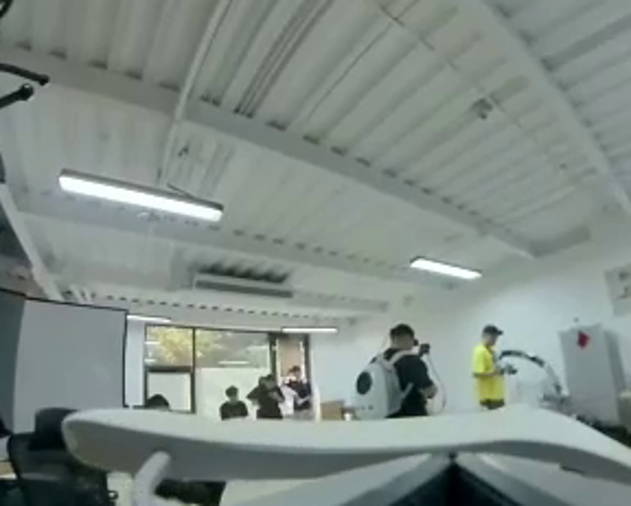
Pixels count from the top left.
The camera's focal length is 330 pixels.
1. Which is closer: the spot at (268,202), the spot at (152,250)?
the spot at (268,202)
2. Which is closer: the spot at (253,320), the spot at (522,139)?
the spot at (522,139)
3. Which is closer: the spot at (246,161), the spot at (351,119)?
the spot at (351,119)
